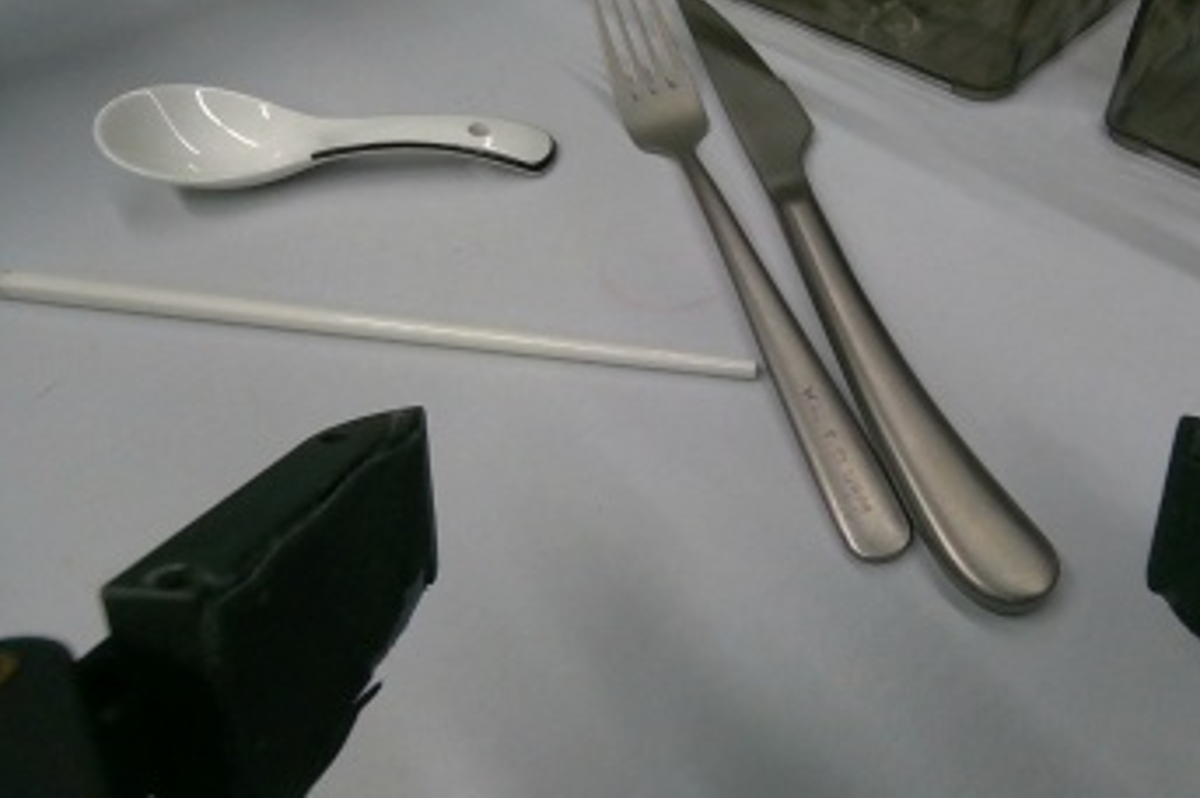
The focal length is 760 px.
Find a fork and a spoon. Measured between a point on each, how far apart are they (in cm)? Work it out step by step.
Fork: pixel (655, 89), depth ≈ 23.3 cm
Spoon: pixel (201, 138), depth ≈ 23.0 cm
Difference across the image ≈ 13.9 cm
Depth difference = 23.3 - 23.0 = 0.3 cm
Straight-line distance = √(difference across the image² + depth difference²) = √(13.9² + 0.3²) = 13.9 cm
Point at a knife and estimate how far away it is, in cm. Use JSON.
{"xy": [988, 544], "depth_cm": 13.2}
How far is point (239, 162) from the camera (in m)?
0.230
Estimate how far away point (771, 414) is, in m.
0.159
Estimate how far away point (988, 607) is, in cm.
12.8
